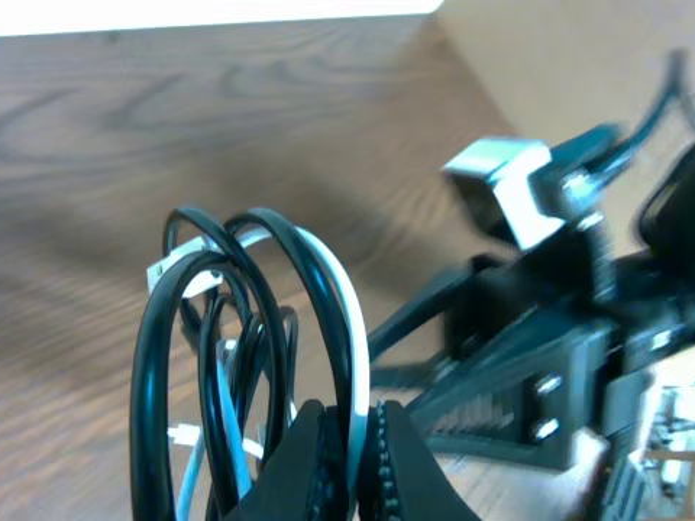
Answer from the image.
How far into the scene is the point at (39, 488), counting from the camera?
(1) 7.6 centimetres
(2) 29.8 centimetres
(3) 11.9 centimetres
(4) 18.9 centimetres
2
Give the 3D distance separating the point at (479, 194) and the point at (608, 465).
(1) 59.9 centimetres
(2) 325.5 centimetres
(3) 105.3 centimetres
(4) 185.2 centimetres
1
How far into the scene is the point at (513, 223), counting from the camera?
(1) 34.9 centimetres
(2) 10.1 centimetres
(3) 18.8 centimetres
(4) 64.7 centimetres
3
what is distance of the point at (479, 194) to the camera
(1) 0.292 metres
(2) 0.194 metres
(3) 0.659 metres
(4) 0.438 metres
2
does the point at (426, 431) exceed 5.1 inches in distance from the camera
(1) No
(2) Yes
2
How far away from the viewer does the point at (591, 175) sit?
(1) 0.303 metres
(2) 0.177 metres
2
